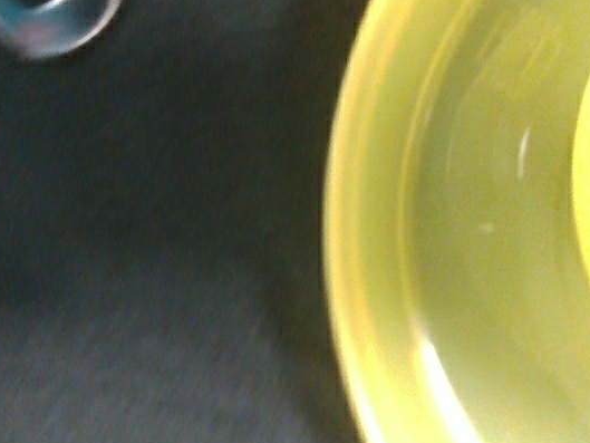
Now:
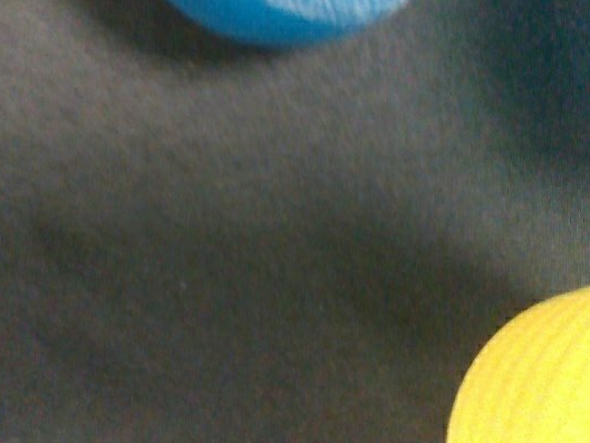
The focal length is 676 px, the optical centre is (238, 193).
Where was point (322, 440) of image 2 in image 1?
out of view
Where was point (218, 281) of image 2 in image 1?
out of view
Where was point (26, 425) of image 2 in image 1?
out of view
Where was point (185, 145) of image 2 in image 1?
out of view
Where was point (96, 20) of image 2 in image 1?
out of view
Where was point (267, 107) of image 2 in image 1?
out of view
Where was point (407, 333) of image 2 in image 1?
out of view
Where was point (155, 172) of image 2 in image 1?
out of view
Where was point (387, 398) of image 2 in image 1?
out of view
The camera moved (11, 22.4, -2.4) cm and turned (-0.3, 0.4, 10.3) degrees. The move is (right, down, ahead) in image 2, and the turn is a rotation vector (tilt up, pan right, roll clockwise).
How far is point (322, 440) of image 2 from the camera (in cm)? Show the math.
In image 1: out of view, so can't triangulate
Estimated depth ≈ 14.7 cm
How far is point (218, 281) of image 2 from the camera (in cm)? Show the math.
In image 1: out of view, so can't triangulate
Estimated depth ≈ 14.7 cm
